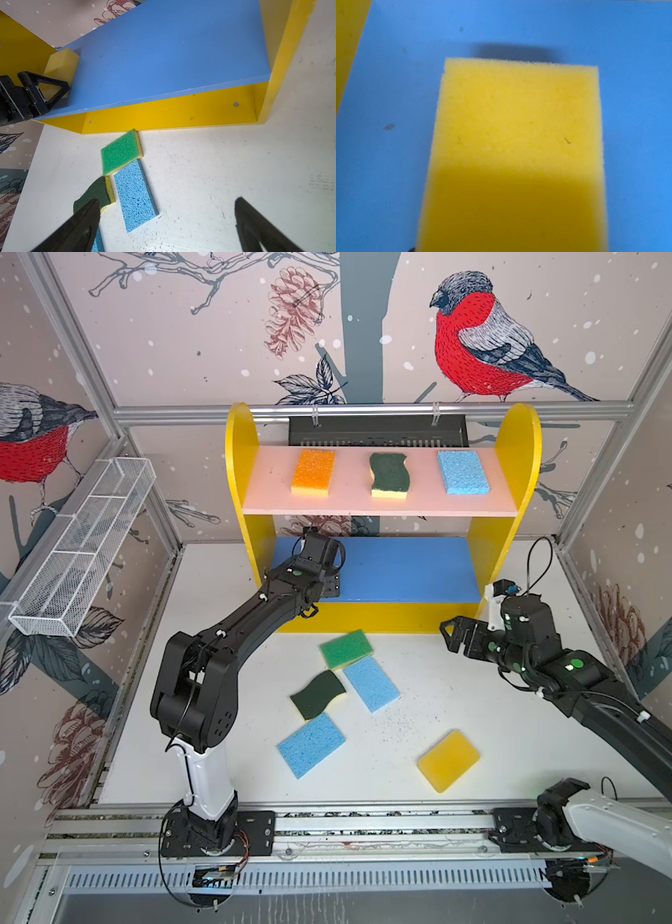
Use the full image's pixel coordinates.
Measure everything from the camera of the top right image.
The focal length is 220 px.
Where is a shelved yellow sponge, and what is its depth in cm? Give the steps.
Pixel: (514, 144)
Edges: (424, 195), (604, 195)
Span in pixels = 604 - 424 = 180 px
Physical span: about 6.9 cm
Distance = focal length * physical span / span in pixels = 220 * 6.9 / 180 = 8.4 cm
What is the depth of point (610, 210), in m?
0.108
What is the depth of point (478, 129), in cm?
9.4
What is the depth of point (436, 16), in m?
0.149
